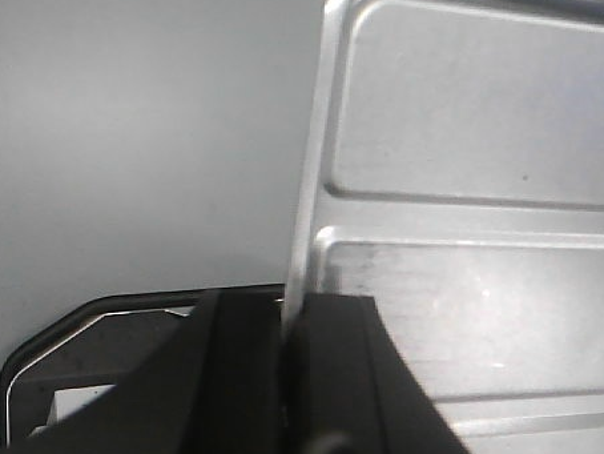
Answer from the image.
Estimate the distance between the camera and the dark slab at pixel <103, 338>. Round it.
90 cm or so.
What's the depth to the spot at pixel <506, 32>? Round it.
That's 16 cm.
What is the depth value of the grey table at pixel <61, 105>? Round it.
89 cm or so.
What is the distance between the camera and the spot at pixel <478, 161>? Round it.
17 cm.
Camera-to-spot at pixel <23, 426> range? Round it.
Estimated at 86 cm.
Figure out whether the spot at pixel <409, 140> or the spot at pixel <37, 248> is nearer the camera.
Going with the spot at pixel <409, 140>.
